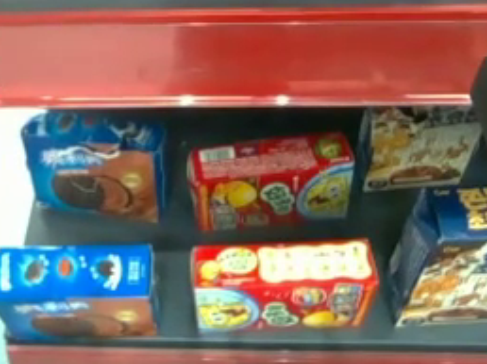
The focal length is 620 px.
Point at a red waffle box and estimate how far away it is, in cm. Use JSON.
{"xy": [268, 283], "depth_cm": 49.2}
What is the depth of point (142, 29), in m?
0.239
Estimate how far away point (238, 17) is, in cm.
23.6
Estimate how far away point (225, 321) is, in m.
0.530
